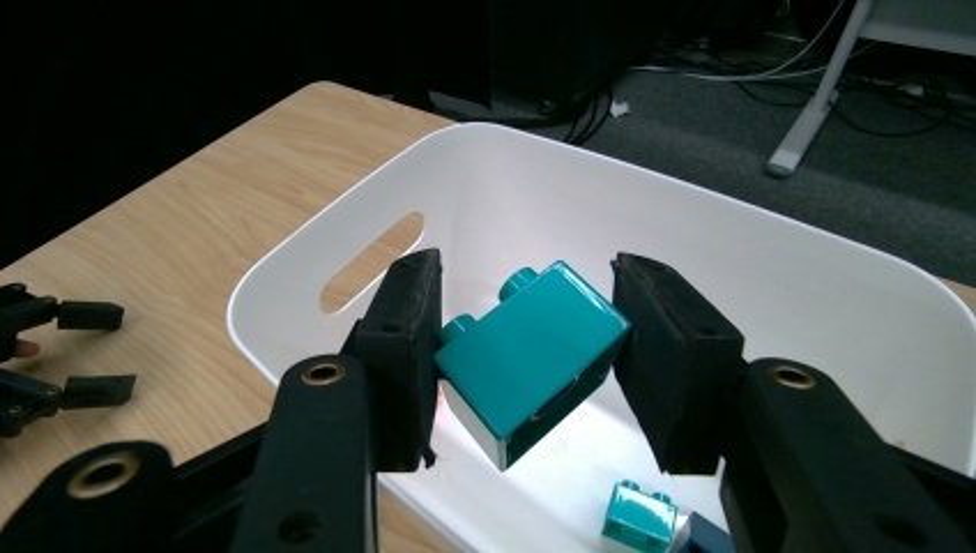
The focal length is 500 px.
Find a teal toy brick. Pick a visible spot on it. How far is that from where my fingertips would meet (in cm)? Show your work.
Where the fingertips would meet: pixel (526, 305), depth ~ 11.2 cm
Teal toy brick: pixel (641, 514), depth ~ 24.6 cm
Ahead = object depth - fingertip depth = 24.6 - 11.2 = 13.4 cm
Right of the fingertips ~ 6.8 cm
Down from the fingertips ~ 11.2 cm
Straight-line distance = sqrt(ahead**2 + right**2 + down**2) = sqrt(13.4**2 + 6.8**2 + 11.2**2) = 18.7 cm
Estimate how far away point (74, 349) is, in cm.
40.1
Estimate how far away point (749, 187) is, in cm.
146.4
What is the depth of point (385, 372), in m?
0.075
